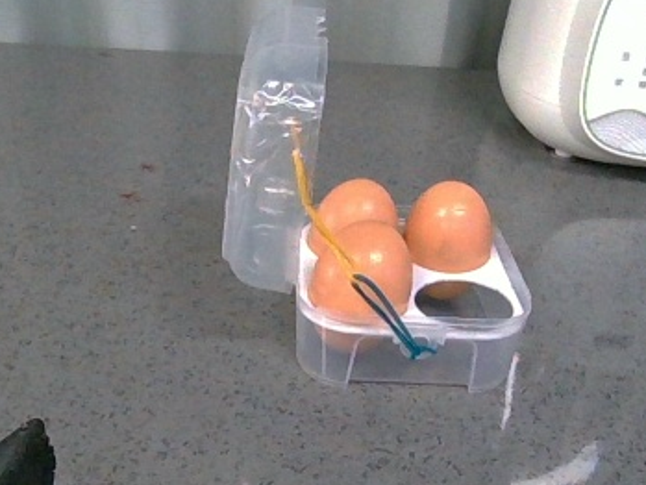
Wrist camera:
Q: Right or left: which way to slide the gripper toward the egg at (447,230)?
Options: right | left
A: right
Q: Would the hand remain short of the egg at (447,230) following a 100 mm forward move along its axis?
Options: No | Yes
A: Yes
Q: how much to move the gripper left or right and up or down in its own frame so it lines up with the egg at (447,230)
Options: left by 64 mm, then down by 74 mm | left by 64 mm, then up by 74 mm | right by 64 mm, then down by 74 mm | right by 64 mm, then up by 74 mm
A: right by 64 mm, then down by 74 mm
